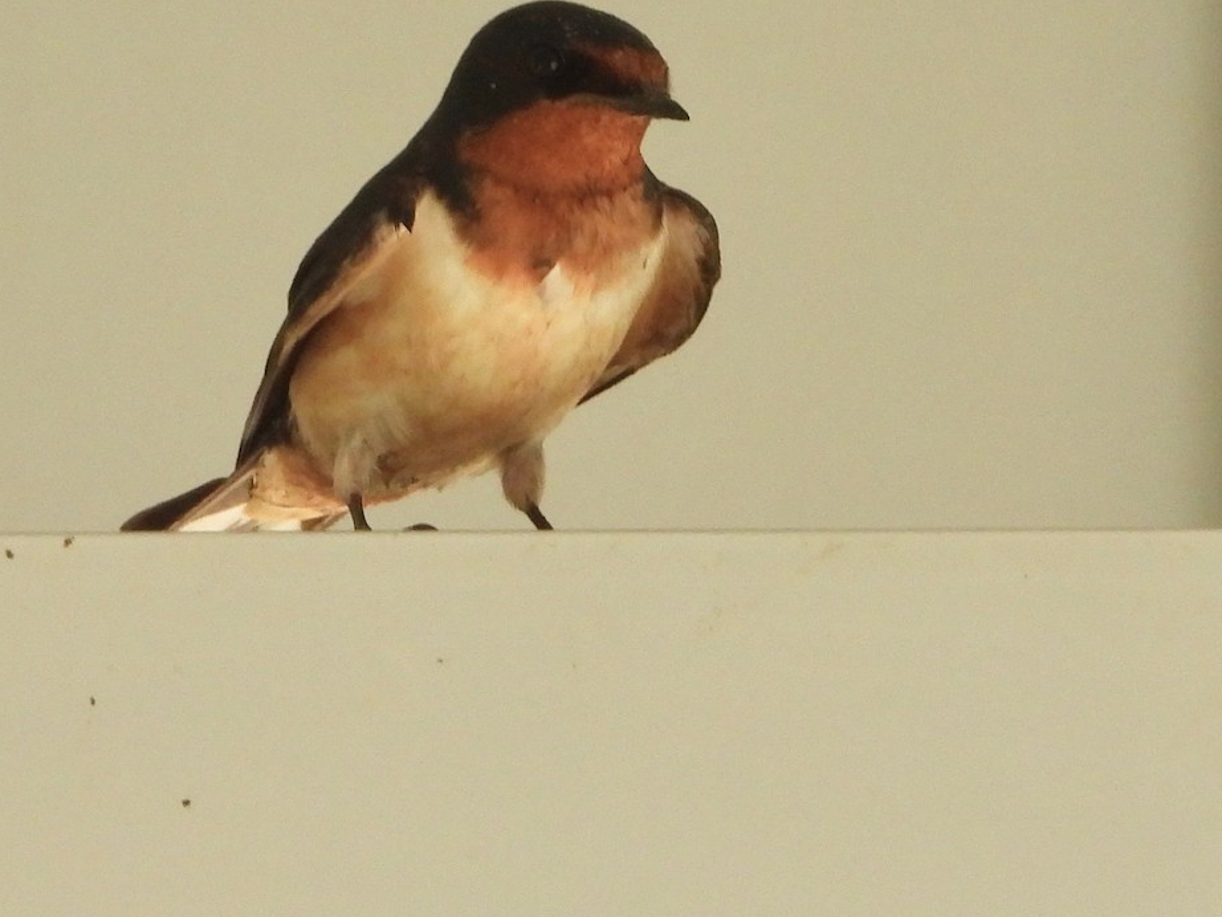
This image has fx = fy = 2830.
estimated depth of the bird located at column 472, row 286 (centimetres):
45
